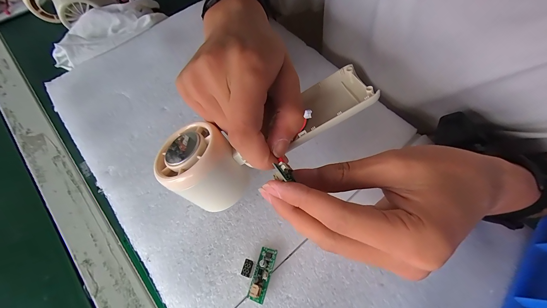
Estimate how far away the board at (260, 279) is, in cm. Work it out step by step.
Opposite edges: (270, 248), (253, 301)
True size ≈ 4.3 cm
Apparent size = √((270 - 253)² + (301 - 248)²) = 56 px
Focal length ≈ 230 px
Depth = focal length · true size / apparent size = 230 · 4.3 / 56 = 17.7 cm
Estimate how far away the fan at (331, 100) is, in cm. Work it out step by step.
Opposite edges: (175, 193), (352, 65)
True size ≈ 16.4 cm
Apparent size = √((352 - 175)² + (193 - 65)²) = 218 px
Depth = focal length · true size / apparent size = 230 · 16.4 / 218 = 17.3 cm
